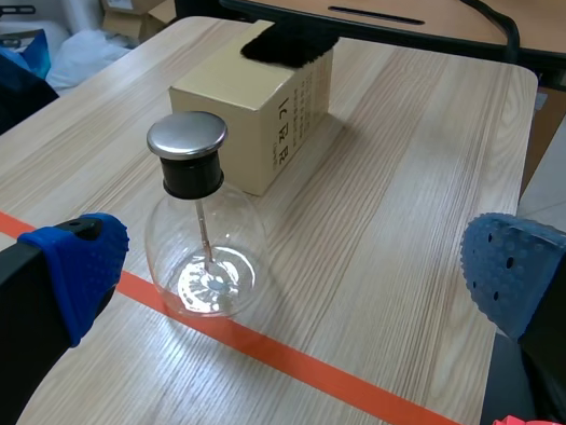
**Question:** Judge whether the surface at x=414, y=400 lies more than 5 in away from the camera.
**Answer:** Yes.

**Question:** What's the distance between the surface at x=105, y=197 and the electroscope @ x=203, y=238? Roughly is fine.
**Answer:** The distance is about 8 in.

